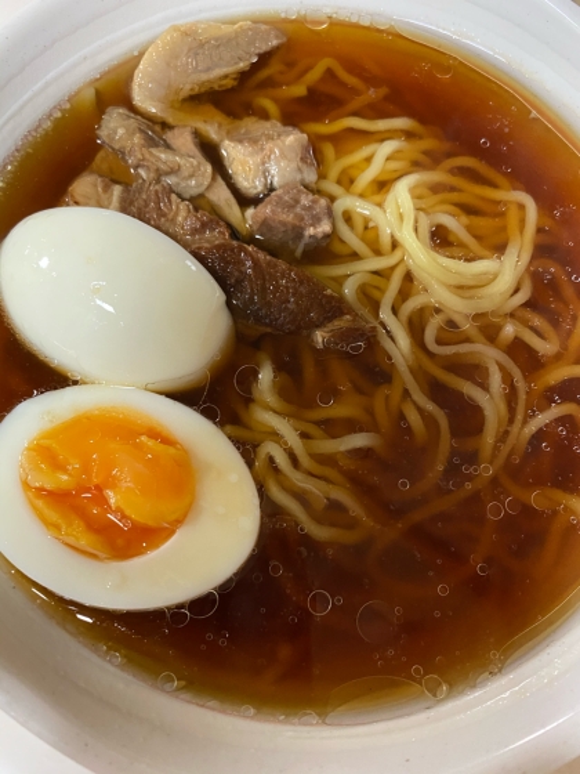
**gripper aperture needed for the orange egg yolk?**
Approximately 30 mm

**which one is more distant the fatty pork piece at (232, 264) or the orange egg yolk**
The fatty pork piece

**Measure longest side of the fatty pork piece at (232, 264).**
Approximately 75 mm

